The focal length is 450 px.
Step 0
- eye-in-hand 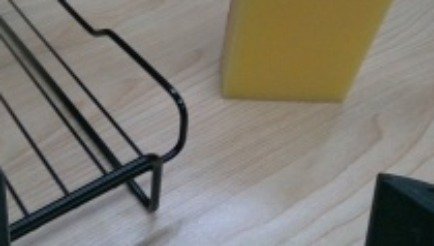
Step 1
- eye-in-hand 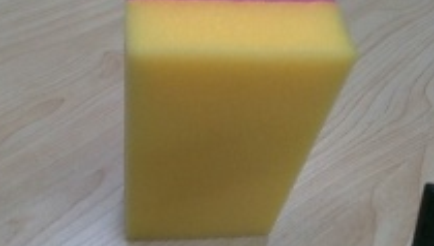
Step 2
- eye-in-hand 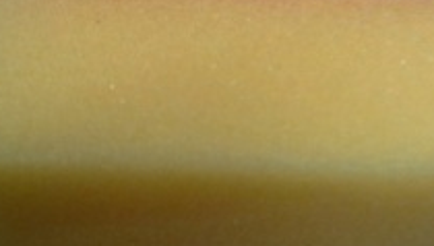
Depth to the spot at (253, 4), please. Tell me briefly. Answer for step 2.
Roughly 1.7 in from the viewpoint.
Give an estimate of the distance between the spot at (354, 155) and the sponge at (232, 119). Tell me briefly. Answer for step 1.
Straight line: 5.3 in.
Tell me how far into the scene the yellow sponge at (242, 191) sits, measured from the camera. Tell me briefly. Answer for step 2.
The yellow sponge at (242, 191) sits about 1.7 in away.
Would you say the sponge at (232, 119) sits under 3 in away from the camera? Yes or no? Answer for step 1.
no
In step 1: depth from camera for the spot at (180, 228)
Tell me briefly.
7.9 in, roughly.
